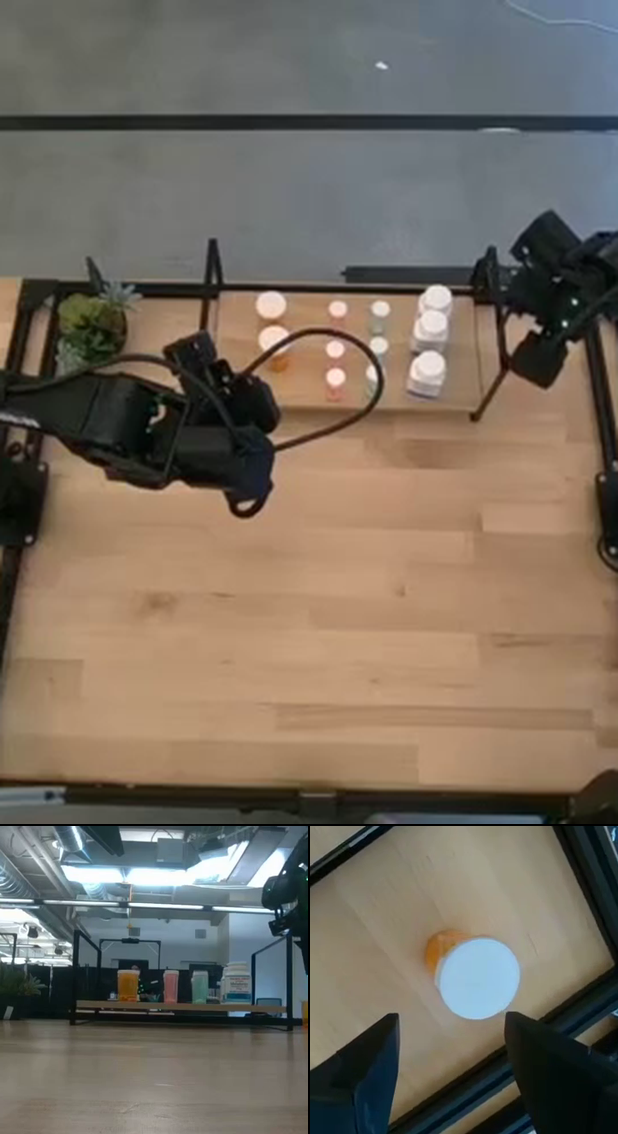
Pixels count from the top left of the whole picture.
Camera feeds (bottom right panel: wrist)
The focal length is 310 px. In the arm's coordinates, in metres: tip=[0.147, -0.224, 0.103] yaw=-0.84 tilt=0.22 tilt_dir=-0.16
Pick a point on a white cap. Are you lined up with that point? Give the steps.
White cap: at (477, 978)
Going straight down, the gripper lands at: (412, 968)
Offset right in the image ≈ 0.026 m
Offset up in the image ≈ 0.008 m, after correcting for the viewing angle (in raw pixels, the point is below the landing spot)
Image right, in the arm's axes = (cos(yaw), sin(yaw)) = (cos(-0.84), sin(-0.84)) = (0.667, -0.745)
Image up, in the arm's axes = (-sin(yaw), cos(yaw)) = (0.745, 0.667)
Move = offset right · image right + offset up · image up = 0.026 · (0.667, -0.745) + 0.008 · (0.745, 0.667) = (0.023, -0.014) m
Target = tip + move = (0.147, -0.224) + (0.023, -0.014) = (0.170, -0.238) m
Distance to move = √(0.023² + (-0.014)²) = 0.027 m
Lined up (within 0.02 m)? 0.027 ≥ 0.02, so no
